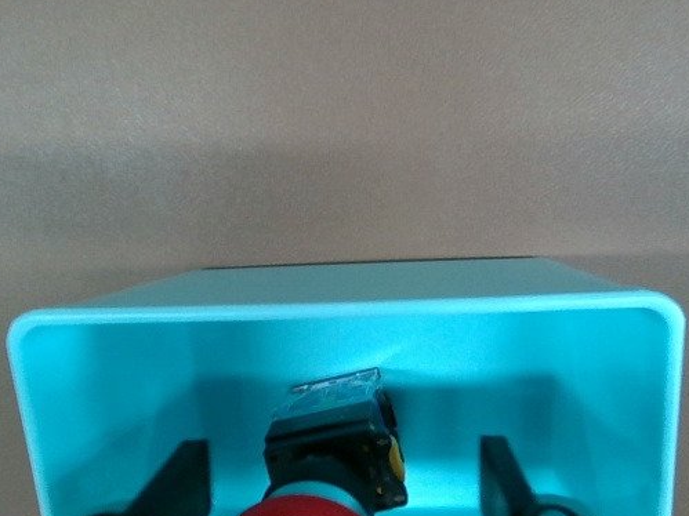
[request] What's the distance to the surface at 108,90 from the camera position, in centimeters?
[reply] 17.8cm.
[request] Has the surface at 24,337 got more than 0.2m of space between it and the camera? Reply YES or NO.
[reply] NO.
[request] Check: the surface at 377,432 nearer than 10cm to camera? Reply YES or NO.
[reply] NO.
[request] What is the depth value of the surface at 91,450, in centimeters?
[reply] 13.9cm.
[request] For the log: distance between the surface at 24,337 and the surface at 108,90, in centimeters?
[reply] 9.4cm.
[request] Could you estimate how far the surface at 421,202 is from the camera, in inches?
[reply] 6.8in.
